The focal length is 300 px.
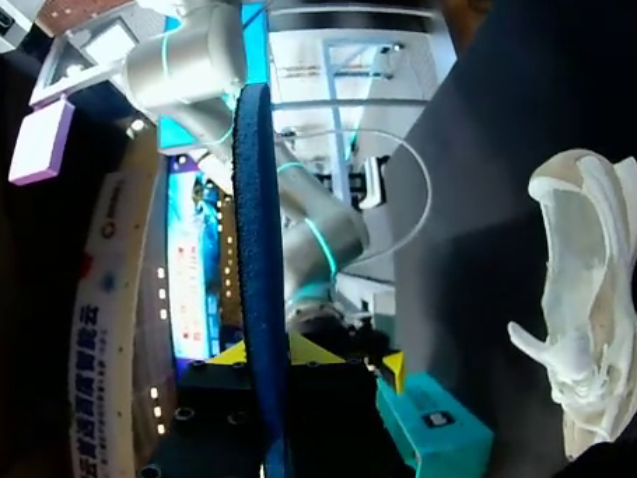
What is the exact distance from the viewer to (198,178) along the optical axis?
20.037ft

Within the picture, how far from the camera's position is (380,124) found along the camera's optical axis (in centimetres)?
325.7

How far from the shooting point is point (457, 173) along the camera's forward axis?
0.52 m

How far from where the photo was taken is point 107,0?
142.2cm

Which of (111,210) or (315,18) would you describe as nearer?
(315,18)

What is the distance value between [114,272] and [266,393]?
19.484 feet

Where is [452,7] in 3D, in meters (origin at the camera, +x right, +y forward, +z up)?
(0.880, 1.247, 1.349)

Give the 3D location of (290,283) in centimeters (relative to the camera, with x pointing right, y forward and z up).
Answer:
(-4.3, 45.8, -7.0)

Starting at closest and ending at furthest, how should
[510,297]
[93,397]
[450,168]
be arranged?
[510,297], [450,168], [93,397]

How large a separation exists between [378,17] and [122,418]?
685.9 centimetres

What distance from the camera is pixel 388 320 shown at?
52.82 inches

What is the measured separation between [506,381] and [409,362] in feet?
1.68

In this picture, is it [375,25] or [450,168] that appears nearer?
[450,168]

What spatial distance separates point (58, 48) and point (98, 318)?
4726 millimetres

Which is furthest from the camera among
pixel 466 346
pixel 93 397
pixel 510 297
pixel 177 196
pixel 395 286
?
pixel 177 196

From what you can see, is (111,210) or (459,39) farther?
(111,210)

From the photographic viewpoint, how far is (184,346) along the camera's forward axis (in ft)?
19.25

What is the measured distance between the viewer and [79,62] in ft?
6.70

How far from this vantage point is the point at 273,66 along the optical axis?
10.490 feet

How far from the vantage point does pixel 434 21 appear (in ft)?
4.85

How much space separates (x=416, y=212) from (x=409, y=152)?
0.17m

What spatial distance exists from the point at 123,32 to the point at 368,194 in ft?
10.44

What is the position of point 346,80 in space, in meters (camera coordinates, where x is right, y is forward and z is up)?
(0.368, 3.058, 1.801)
